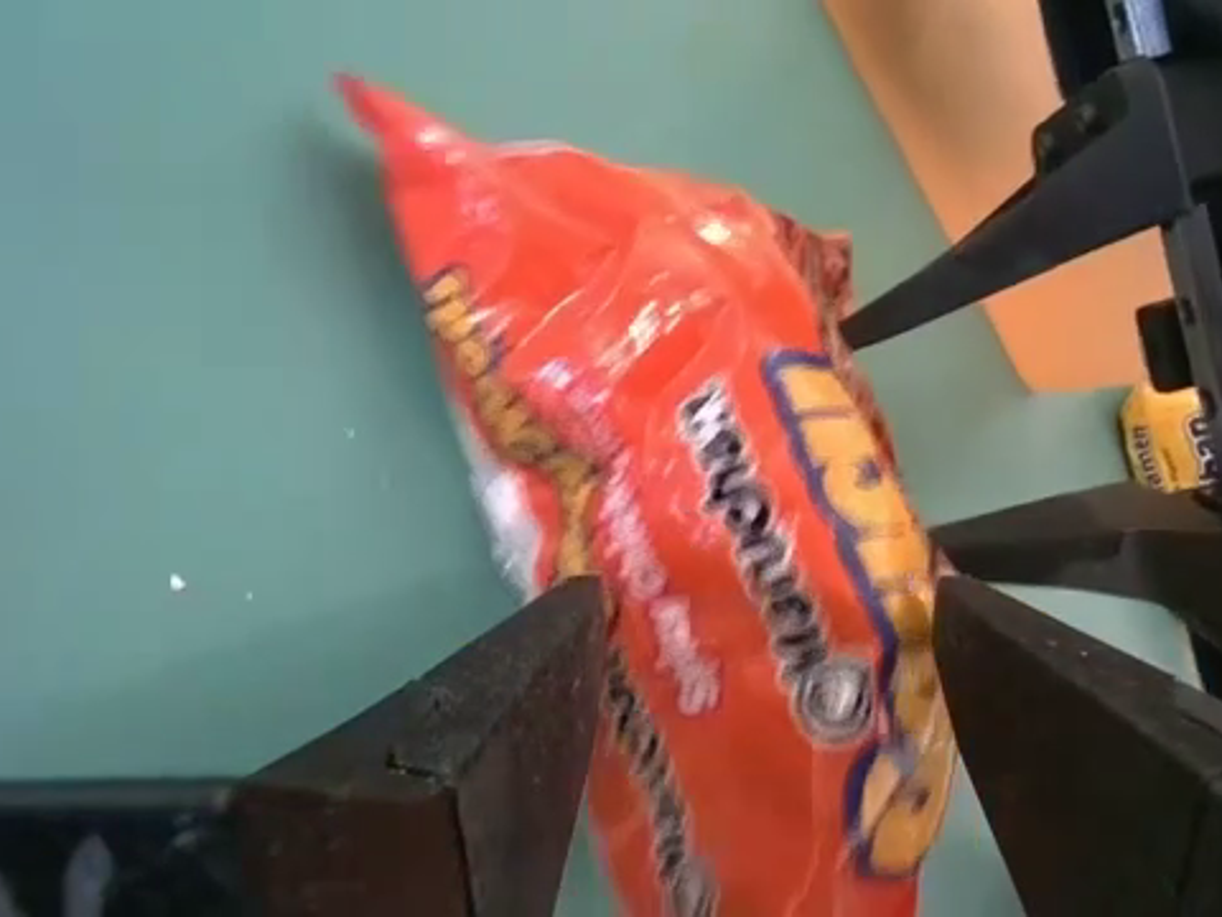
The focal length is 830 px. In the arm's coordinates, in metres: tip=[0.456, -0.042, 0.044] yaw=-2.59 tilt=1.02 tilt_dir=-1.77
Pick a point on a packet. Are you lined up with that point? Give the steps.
Packet: at (670, 431)
Where the gripper would land, going straight down: (772, 612)
Offset right in the picture ≈ -0.013 m
Offset up in the picture ≈ 0.023 m
Picture right, in the arm's axes = (cos(yaw), sin(yaw)) = (cos(-2.59), sin(-2.59)) = (-0.852, -0.524)
Picture up, in the arm's axes = (-sin(yaw), cos(yaw)) = (0.524, -0.852)
Move = offset right * picture right + offset up * picture up = -0.013 * (-0.852, -0.524) + 0.023 * (0.524, -0.852) = (0.023, -0.013) m
Goal = tip + move = (0.456, -0.042) + (0.023, -0.013) = (0.479, -0.055) m
Distance to move = sqrt(0.023^2 + (-0.013)^2) = 0.026 m
Lined up (within 0.02 m)? 0.026 >= 0.02, so no
